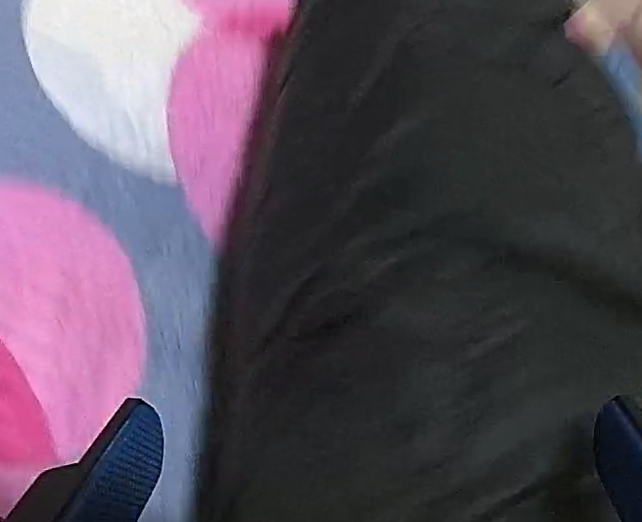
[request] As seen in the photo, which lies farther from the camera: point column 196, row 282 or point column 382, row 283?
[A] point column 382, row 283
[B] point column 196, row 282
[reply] B
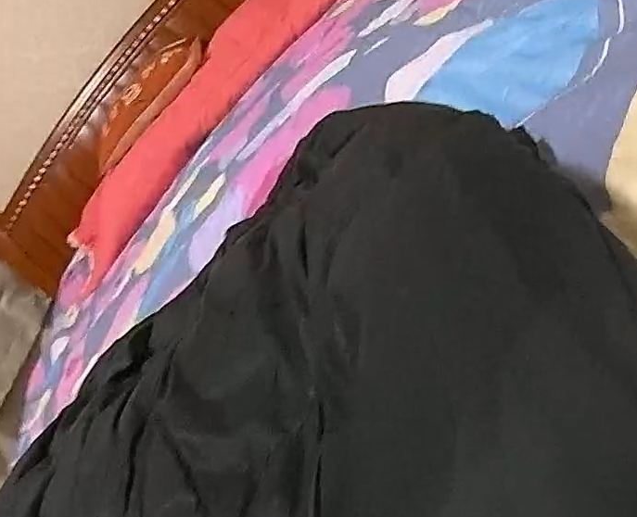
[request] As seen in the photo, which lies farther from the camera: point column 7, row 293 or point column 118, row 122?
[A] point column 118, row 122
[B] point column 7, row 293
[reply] B
